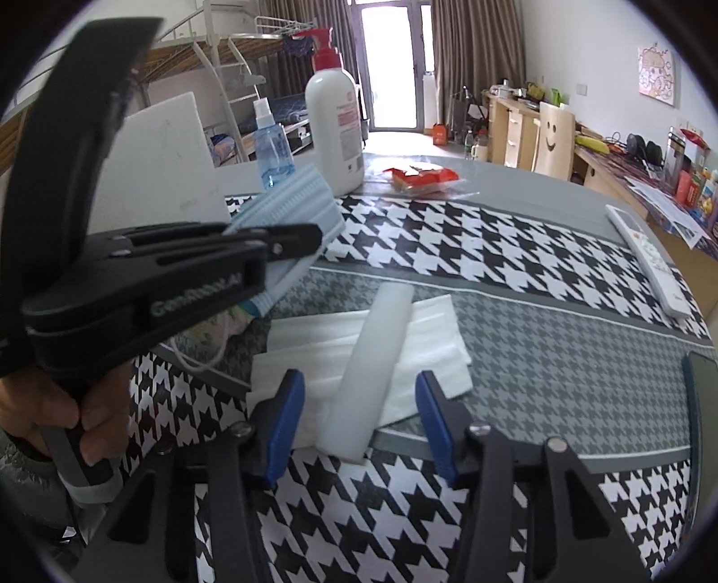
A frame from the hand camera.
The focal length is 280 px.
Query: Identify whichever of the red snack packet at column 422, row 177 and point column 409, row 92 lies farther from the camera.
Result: Point column 409, row 92
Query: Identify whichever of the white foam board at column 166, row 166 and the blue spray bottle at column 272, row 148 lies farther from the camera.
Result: The blue spray bottle
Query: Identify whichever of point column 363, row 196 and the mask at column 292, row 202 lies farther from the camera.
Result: Point column 363, row 196
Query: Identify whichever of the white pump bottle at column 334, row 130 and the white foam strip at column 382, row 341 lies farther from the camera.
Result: The white pump bottle
